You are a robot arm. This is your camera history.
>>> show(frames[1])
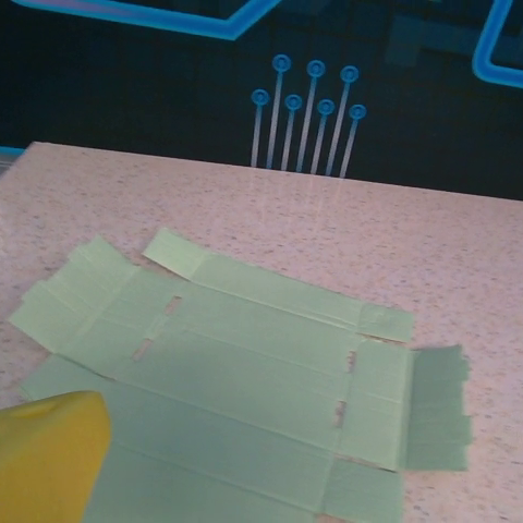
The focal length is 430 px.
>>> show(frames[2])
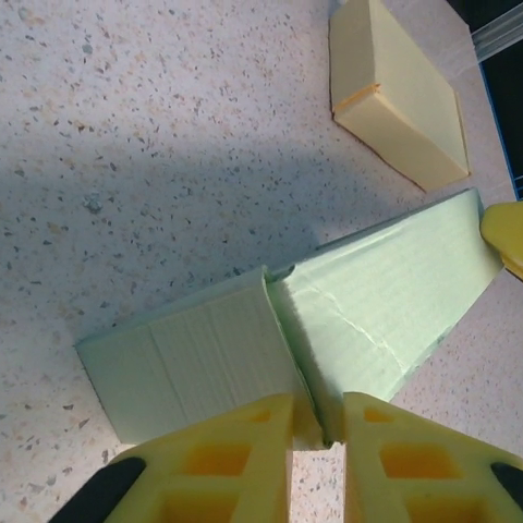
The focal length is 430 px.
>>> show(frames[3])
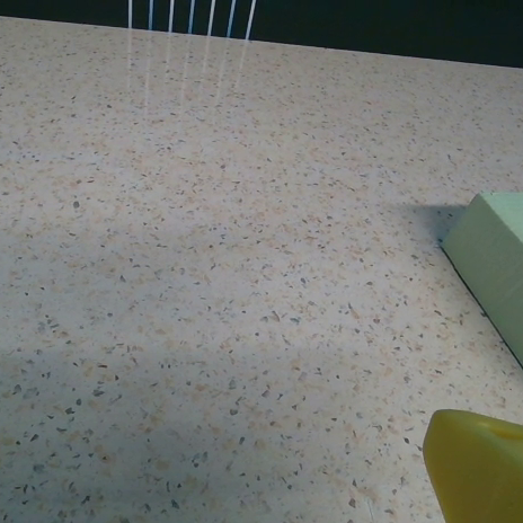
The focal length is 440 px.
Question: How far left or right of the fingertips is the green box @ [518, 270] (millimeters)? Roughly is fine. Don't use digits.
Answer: right by one hundred forty-seven millimetres

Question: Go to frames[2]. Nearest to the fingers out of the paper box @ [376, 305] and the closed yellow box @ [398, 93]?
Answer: the paper box

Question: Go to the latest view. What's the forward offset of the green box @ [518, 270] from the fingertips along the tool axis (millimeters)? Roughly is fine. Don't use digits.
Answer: one hundred nineteen millimetres

